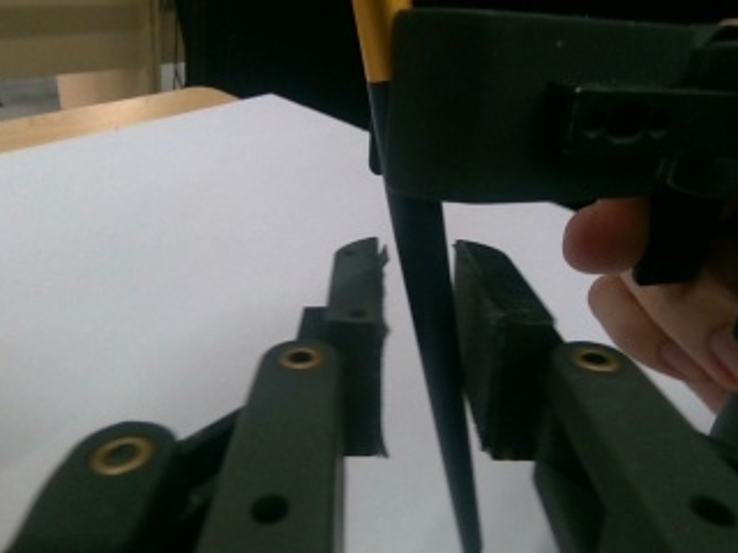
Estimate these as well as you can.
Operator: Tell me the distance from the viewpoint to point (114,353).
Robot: 22.4cm
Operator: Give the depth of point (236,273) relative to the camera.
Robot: 29.0cm
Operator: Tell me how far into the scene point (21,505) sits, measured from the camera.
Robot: 16.5cm
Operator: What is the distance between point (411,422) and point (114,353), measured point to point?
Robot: 13.8cm
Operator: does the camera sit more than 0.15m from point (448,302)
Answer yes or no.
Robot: no
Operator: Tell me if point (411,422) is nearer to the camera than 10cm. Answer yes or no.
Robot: no
